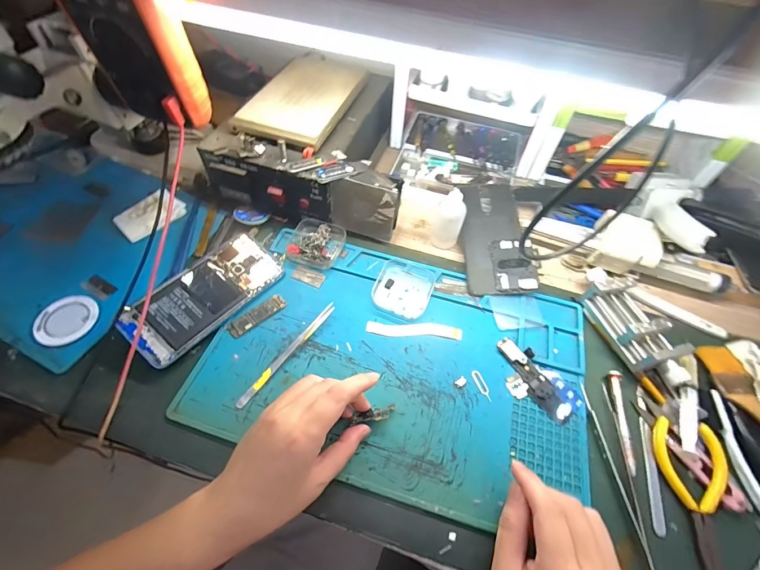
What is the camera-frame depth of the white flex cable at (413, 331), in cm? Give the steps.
Edge pixels: (366, 327), (462, 333)
Real span parallel to the image plane ≈ 10.6 cm
Span in pixels = √((462 - 366)² + (333 - 327)²) = 96 px
Focal length ≈ 350 px
Distance = focal length · real span / span in pixels = 350 · 10.6 / 96 = 38.6 cm
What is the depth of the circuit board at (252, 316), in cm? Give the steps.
Edge pixels: (229, 333), (282, 298)
Real span parallel to the image plane ≈ 7.0 cm
Span in pixels = √((282 - 229)² + (333 - 298)²) = 64 px
Distance = focal length · real span / span in pixels = 350 · 7.0 / 64 = 38.3 cm
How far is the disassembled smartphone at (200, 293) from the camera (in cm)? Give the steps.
Edge pixels: (136, 349), (269, 252)
Real span parallel to the image plane ≈ 17.9 cm
Span in pixels = √((269 - 136)² + (349 - 252)²) = 165 px
Distance = focal length · real span / span in pixels = 350 · 17.9 / 165 = 38.0 cm
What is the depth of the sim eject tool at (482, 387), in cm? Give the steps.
Edge pixels: (474, 370), (491, 401)
Real span parallel to the image plane ≈ 3.5 cm
Span in pixels = √((491 - 474)² + (401 - 370)²) = 35 px
Distance = focal length · real span / span in pixels = 350 · 3.5 / 35 = 35.0 cm
